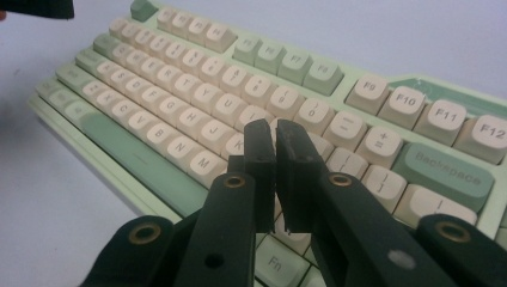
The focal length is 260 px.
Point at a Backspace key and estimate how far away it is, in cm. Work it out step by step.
Position in the image: (444, 168)
Endpoints: (436, 190), (452, 157)
Span in the image = √((452 − 436)² + (190 − 157)²) = 37 px
True span ≈ 1.7 cm
Depth = focal length × true span / span in the image = 260 × 1.7 / 37 = 11.9 cm
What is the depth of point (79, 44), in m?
0.28
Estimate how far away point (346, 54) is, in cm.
21.2
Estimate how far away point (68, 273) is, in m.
0.15
